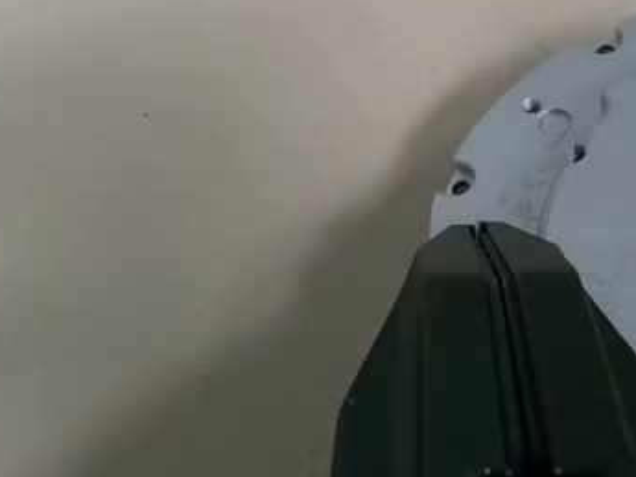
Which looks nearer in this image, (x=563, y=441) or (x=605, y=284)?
(x=563, y=441)

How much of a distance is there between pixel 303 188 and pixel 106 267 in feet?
0.122

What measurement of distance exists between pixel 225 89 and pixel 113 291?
1.78 inches

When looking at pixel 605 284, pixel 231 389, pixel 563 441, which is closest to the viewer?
pixel 563 441

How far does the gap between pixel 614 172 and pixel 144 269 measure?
0.081m

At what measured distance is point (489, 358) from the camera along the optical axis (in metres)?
0.063

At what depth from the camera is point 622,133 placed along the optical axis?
101 millimetres

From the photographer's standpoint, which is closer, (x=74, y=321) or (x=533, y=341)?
(x=533, y=341)

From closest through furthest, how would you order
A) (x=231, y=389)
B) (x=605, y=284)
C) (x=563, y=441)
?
(x=563, y=441) < (x=605, y=284) < (x=231, y=389)

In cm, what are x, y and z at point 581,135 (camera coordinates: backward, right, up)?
(-10.5, 4.0, 1.6)

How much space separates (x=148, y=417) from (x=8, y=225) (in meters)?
0.045

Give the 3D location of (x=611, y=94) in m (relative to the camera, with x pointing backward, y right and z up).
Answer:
(-0.105, 0.045, 0.022)

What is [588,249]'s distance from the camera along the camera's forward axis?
0.094 metres

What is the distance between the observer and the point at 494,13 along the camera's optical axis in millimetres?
153

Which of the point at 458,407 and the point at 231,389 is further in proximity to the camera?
the point at 231,389

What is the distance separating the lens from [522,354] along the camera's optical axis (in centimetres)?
6.3

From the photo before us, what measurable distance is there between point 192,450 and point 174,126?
0.200 ft

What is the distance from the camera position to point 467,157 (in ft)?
0.364

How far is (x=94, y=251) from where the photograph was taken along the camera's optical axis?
13.4 centimetres

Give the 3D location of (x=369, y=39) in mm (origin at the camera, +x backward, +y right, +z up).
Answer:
(-150, 11, 42)

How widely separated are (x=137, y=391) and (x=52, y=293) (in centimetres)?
2.4

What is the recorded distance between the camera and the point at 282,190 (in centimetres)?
13.7

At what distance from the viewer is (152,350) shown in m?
0.126
